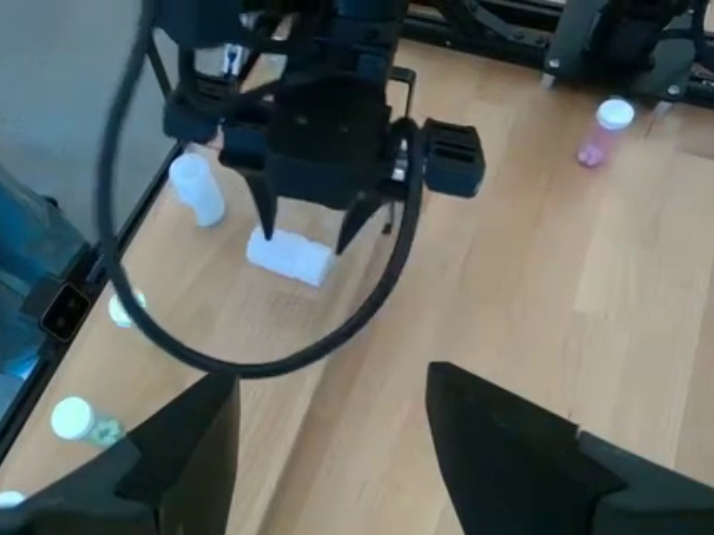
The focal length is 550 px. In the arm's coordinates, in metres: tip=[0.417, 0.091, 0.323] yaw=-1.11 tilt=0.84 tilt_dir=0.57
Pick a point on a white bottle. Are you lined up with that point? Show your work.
White bottle: at (196, 186)
Where the gripper would land if it went straight down: (357, 529)
Gap right in the image: about -0.111 m
Gap up in the image: about 0.238 m
Image right, in the arm's axes = (cos(yaw), sin(yaw)) = (cos(-1.11), sin(-1.11)) = (0.445, -0.896)
Image up, in the arm's axes = (-sin(yaw), cos(yaw)) = (0.896, 0.445)
Move = gap right * image right + gap up * image up = -0.111 * (0.445, -0.896) + 0.238 * (0.896, 0.445) = (0.164, 0.205) m
Goal = tip + move = (0.417, 0.091) + (0.164, 0.205) = (0.581, 0.296) m
Length of the move = sqrt(0.164^2 + 0.205^2) = 0.263 m
Lined up (within 0.02 m)? 0.263 >= 0.02, so no
